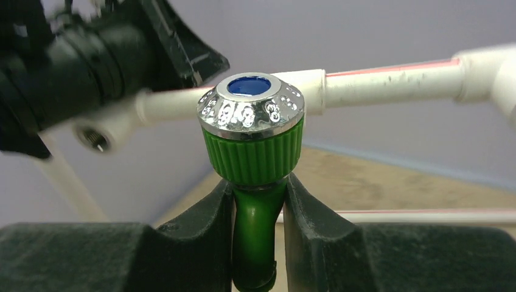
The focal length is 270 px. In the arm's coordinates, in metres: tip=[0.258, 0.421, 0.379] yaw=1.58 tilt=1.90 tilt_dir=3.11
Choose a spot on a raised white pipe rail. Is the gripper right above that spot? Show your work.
Raised white pipe rail: pixel (389, 76)
Where the gripper would land: below the picture
Error right in the picture ≈ 0.091 m
Error up in the picture ≈ 0.055 m
Picture right, in the arm's axes = (cos(yaw), sin(yaw)) = (cos(1.58), sin(1.58)) = (-0.009, 1.000)
Picture up, in the arm's axes = (-sin(yaw), cos(yaw)) = (-1.000, -0.009)
Move = error right × picture right + error up × picture up = 0.091 × (-0.009, 1.000) + 0.055 × (-1.000, -0.009) = (-0.056, 0.091) m
New position = tip + move = (0.258, 0.421) + (-0.056, 0.091) = (0.202, 0.512) m
Distance to move = √((-0.056)² + 0.091²) = 0.107 m
Lined up (within 0.02 m)? 0.107 ≥ 0.02, so no
